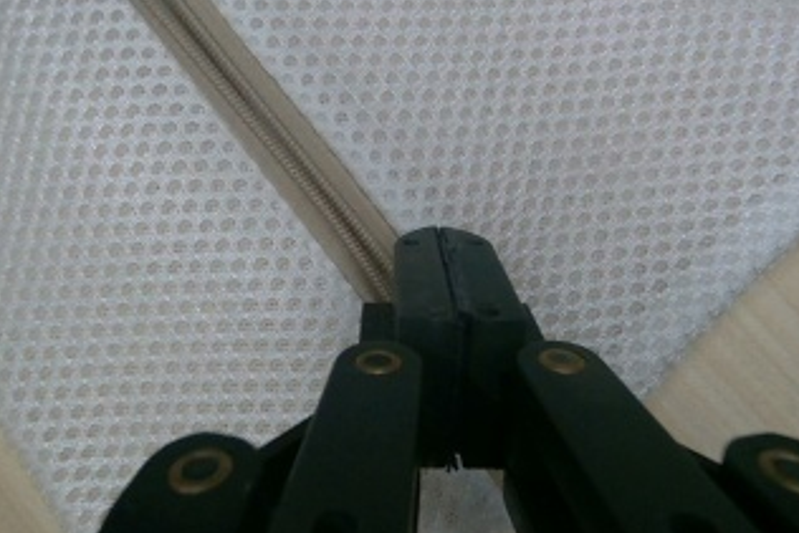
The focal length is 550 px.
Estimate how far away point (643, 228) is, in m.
0.105
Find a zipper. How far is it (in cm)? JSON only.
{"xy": [261, 117], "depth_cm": 12.2}
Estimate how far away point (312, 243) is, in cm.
11.6
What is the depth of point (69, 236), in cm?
11.8
